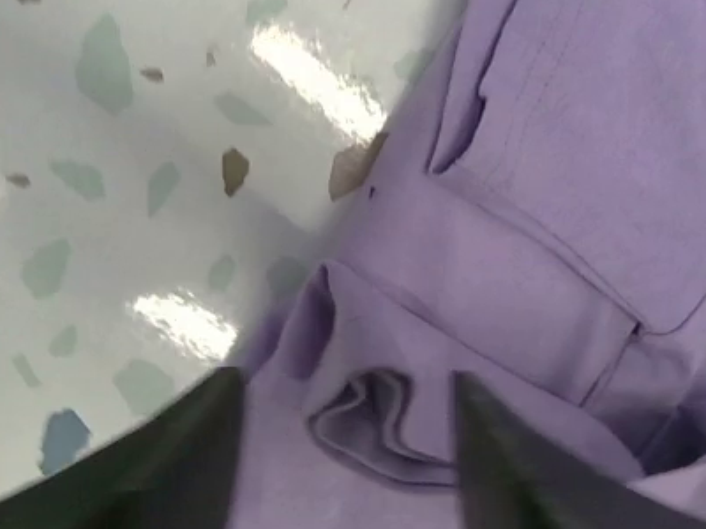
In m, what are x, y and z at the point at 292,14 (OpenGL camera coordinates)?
(-0.015, 0.063, -0.174)

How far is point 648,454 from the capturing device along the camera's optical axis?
0.243 meters

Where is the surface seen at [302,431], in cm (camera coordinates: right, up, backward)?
(-1.5, -5.0, -20.8)

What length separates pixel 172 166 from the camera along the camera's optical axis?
180 millimetres

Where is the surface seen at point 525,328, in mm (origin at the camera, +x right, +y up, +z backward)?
(56, -21, -223)

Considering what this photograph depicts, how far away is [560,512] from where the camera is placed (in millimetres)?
74

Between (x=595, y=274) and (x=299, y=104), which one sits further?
(x=595, y=274)

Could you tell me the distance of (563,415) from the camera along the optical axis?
0.223m

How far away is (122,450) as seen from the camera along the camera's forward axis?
99mm

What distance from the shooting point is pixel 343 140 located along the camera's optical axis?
18.8cm

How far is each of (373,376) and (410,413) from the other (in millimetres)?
16

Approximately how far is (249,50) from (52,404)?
11.1 centimetres

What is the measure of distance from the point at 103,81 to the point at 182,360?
7.8 centimetres

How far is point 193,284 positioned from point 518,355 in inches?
4.22

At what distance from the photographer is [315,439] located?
207 mm

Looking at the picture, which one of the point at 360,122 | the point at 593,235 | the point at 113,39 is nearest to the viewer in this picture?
the point at 113,39

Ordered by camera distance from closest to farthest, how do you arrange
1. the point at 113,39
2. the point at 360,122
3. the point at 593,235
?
the point at 113,39 → the point at 360,122 → the point at 593,235

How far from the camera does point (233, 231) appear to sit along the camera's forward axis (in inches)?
7.45

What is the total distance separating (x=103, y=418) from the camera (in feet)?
0.649

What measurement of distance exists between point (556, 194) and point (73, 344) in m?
0.146

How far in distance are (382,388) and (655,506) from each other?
0.394ft

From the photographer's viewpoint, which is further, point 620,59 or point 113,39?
point 620,59

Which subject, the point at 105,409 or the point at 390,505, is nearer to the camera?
the point at 105,409
